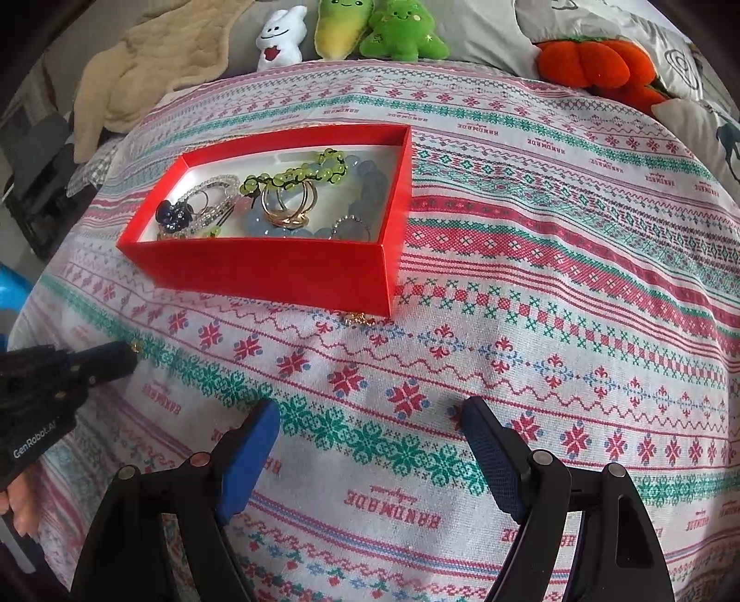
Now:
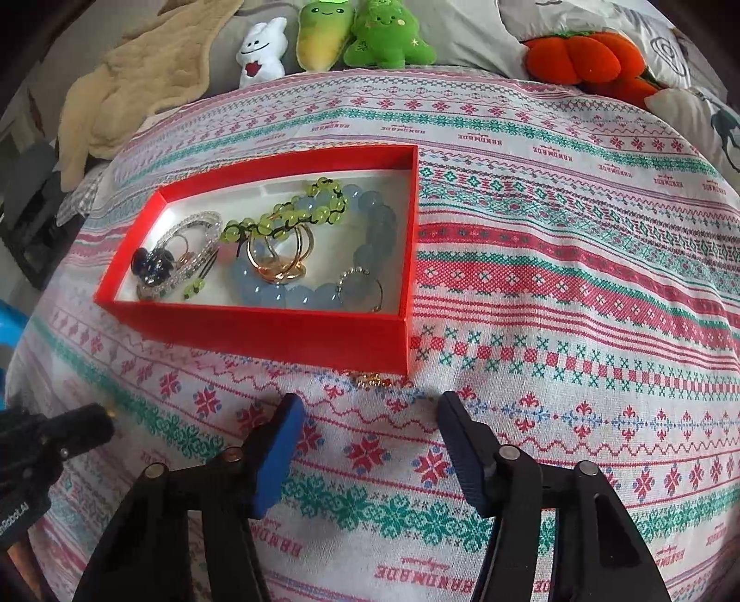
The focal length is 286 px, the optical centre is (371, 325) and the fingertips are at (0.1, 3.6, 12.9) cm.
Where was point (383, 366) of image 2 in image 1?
[368, 304]
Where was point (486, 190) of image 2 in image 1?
[477, 172]
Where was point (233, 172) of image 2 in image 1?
[250, 143]
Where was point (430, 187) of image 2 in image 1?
[425, 166]
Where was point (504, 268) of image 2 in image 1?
[484, 235]
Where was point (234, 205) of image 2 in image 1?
[251, 169]
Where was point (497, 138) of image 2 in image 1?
[494, 129]
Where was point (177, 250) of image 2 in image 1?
[197, 205]
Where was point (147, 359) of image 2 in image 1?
[157, 303]
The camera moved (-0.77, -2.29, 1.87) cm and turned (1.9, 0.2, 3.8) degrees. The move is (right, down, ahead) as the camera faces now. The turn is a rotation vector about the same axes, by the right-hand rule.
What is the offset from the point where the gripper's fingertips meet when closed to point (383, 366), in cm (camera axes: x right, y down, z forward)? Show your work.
Same point in image 1: (368, 304)
Lens distortion: small
Corrected for the turn = (368, 304) rotated by (-1.9, -0.2, -3.8) degrees = (366, 314)
Shift in y = 314 - 366 = -52 px
Pixels from centre = 314 - 325 = -11 px
Depth = (focal length * move down - pixels from centre * move ahead) / shift = (286 * (-2.29) - (-11) * 1.87) / (-52) = (-654.94 - (-20.57)) / (-52) = -634.37 / (-52) = 12.2 cm
Right of the camera = (x - centre x) * depth / focal length = (383 - 371) * 12.2 / 286 = 0.5 cm
Down from the camera = (y - centre y) * depth / focal length = (366 - 325) * 12.2 / 286 = 1.7 cm
From the fingertips = (right, down, depth) - fingertips = (0.5, 1.7, 12.2) - (0.1, 3.6, 12.9) = (0.4, -1.9, -0.7) cm
Would closing now pinch that exact spot? no
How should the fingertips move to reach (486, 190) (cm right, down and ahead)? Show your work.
Same point in image 1: (477, 172)
Lens distortion: significant, but it mostly cancels in the depth
Corrected for the turn = (477, 172) rotated by (-1.9, -0.2, -3.8) degrees = (464, 178)
Shift in x = 464 - 486 = -22 px
Pixels from centre = 464 - 371 = 93 px
Depth = (focal length * move right - pixels from centre * move ahead) / shift = (286 * (-0.77) - 93 * 1.87) / (-22) = (-220.22 - 173.91) / (-22) = -394.13 / (-22) = 17.9 cm
Right of the camera: about 8.3 cm
Down from the camera: about -9.8 cm
From the fingertips = (right, down, depth) - fingertips = (8.3, -9.8, 17.9) - (0.1, 3.6, 12.9) = (8.2, -13.4, 5.0) cm
Would closing now pinch that exact spot? no
